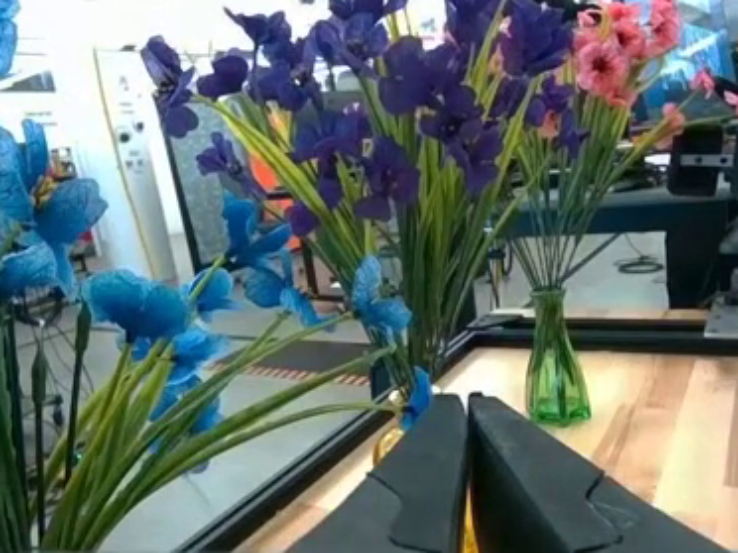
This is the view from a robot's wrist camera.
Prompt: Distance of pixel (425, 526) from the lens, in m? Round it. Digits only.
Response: 0.06

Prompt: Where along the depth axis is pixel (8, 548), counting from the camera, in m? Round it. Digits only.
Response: 0.17

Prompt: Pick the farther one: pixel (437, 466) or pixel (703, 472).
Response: pixel (703, 472)

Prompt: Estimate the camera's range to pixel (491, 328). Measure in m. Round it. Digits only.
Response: 0.86

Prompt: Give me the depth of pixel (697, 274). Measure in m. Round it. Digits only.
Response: 0.94

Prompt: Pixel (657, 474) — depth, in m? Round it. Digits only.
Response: 0.47

